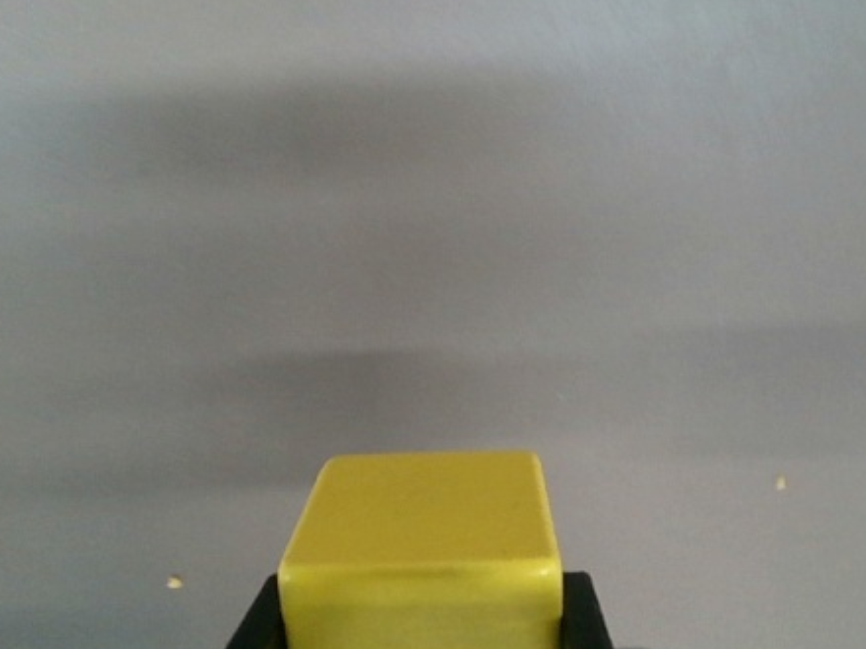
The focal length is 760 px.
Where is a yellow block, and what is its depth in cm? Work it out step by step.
Location: (420, 575)
Endpoints: (287, 627), (558, 621)
Apparent size = √((558 − 287)² + (627 − 621)²) = 271 px
Physical size ≈ 4.7 cm
Depth = focal length × physical size / apparent size = 760 × 4.7 / 271 = 13.2 cm
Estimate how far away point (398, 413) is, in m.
0.284
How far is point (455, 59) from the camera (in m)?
0.240
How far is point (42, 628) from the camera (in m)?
0.322
